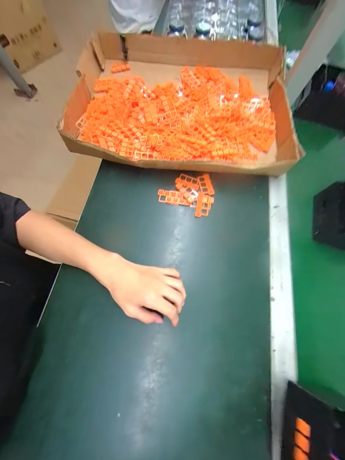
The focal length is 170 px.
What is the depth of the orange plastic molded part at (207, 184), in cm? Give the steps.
Endpoints: (204, 173), (211, 195)
True size ≈ 5.3 cm
Size in pixels = √((211 − 204)² + (195 − 173)²) = 23 px
Distance = focal length × true size ÷ size in pixels = 170 × 5.3 ÷ 23 = 39.2 cm
